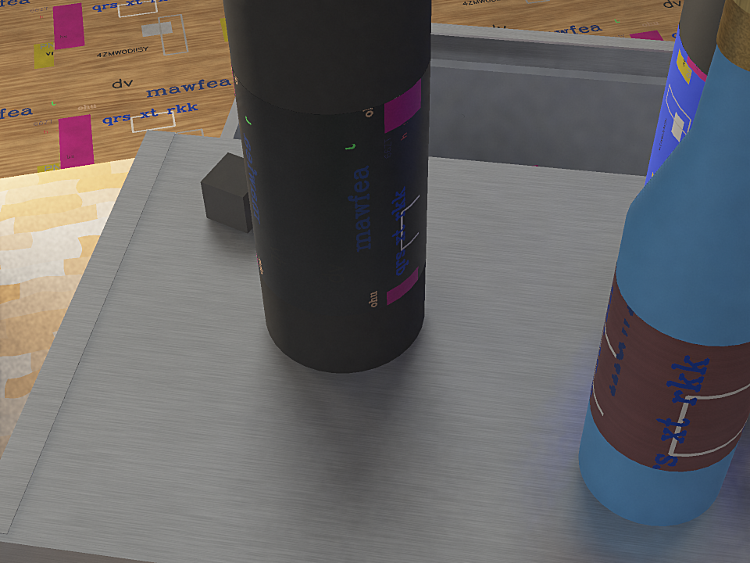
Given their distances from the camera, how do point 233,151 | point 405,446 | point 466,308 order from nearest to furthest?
point 405,446 → point 466,308 → point 233,151

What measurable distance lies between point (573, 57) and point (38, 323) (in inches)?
22.89

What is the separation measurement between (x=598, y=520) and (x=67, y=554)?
216mm

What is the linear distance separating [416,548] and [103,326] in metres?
0.187

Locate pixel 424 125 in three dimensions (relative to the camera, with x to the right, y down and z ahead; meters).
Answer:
(0.019, -0.061, 0.445)

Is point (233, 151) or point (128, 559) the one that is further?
point (233, 151)

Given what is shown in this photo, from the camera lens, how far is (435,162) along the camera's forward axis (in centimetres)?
61.6

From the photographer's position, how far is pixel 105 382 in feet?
1.701

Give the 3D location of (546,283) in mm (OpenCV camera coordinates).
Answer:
(83, 1, 555)

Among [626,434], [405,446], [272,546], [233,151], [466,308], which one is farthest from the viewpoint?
[233,151]

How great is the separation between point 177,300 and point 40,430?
9.1 centimetres

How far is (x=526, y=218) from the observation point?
0.586 metres

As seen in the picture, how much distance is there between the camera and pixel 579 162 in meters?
0.774

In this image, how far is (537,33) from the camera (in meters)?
0.724

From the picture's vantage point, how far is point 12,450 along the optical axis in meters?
0.494

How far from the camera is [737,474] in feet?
1.576

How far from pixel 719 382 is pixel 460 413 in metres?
0.138

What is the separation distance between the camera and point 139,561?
0.458 meters

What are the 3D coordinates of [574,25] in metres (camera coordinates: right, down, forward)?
(0.417, -0.535, 2.393)

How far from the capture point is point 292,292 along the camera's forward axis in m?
0.488

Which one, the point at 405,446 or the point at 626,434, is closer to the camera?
the point at 626,434

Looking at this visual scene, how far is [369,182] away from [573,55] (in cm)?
32.9

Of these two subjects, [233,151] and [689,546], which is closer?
[689,546]
